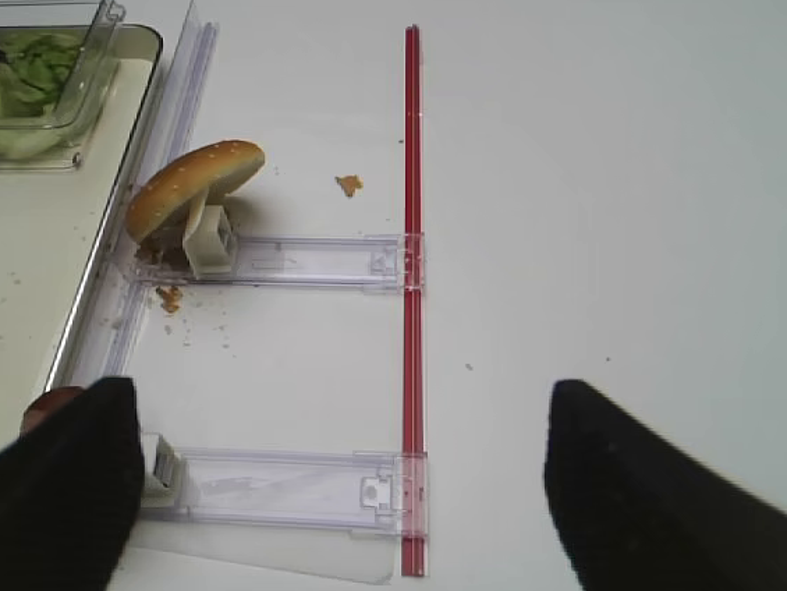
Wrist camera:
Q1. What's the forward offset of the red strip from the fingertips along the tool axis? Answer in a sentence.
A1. Projected onto the approach axis, the distance from the fingertips to the red strip comes to 7.5 inches.

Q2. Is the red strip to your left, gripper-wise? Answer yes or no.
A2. No

